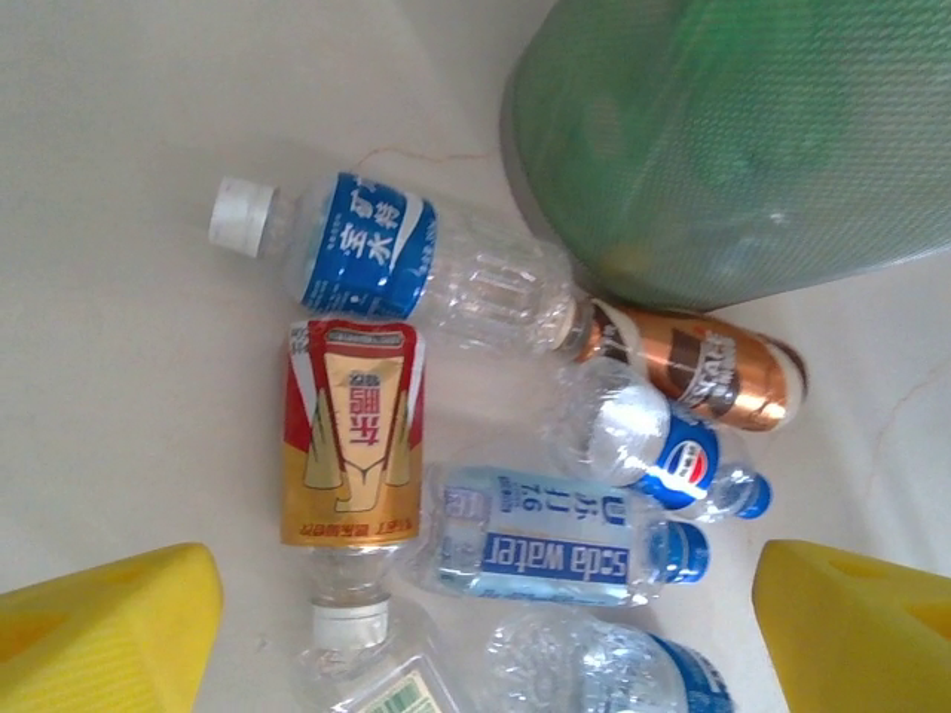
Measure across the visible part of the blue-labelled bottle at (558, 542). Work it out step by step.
Real size ≈ 5.1 cm
Endpoints: (553, 600), (564, 481)
Apparent size = √((564 - 553)² + (600 - 481)²) = 120 px
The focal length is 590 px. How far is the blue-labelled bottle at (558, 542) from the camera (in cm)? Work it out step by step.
Depth = focal length × real size / apparent size = 590 × 5.1 / 120 = 25.1 cm
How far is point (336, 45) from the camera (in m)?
0.317
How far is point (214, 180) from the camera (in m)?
0.277
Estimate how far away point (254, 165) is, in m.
0.286
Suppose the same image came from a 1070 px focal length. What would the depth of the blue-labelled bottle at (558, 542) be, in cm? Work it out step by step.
Depth = focal length × real size / apparent size = 1070 × 5.1 / 120 = 45.5 cm
